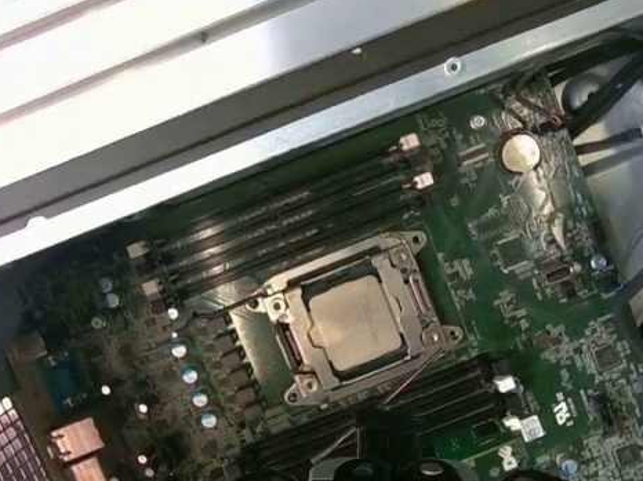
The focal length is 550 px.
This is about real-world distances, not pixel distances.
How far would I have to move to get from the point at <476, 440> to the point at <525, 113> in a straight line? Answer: around 17.8 centimeters
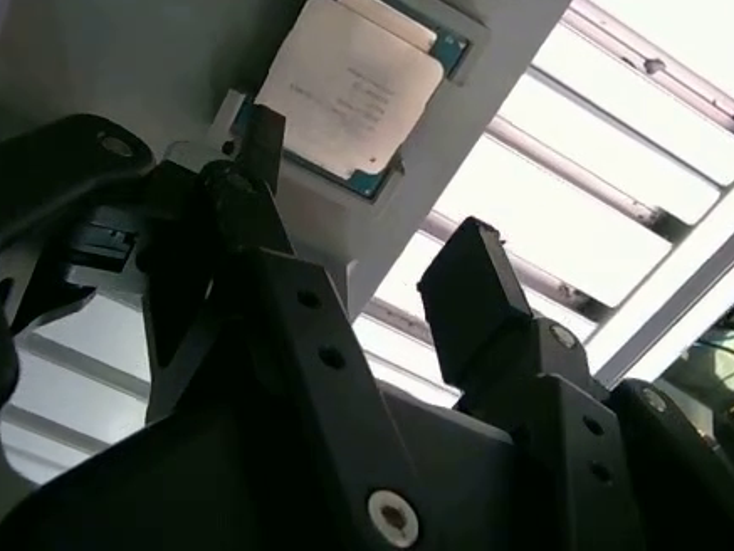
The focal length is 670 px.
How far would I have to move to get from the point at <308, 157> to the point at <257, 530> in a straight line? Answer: around 13.9 centimeters
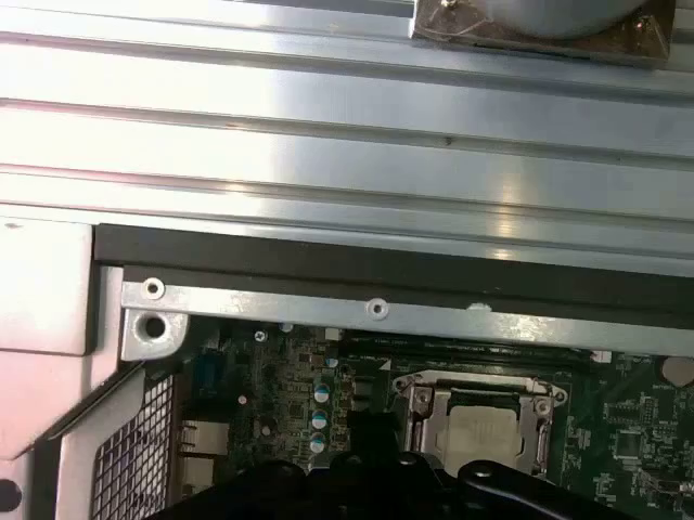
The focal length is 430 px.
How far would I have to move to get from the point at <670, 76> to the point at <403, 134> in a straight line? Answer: around 18.2 centimeters
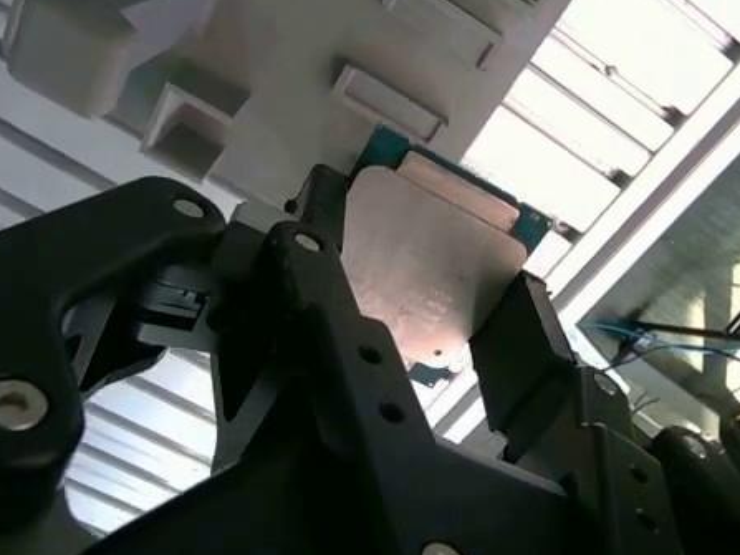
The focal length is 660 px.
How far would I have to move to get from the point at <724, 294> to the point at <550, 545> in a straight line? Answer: around 142.2 centimeters
